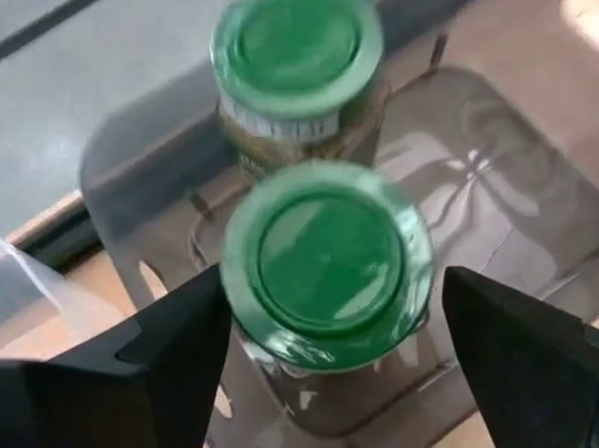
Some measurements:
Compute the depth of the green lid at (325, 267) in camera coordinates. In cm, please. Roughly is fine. 9 centimeters
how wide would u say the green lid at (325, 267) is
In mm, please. 44 millimeters
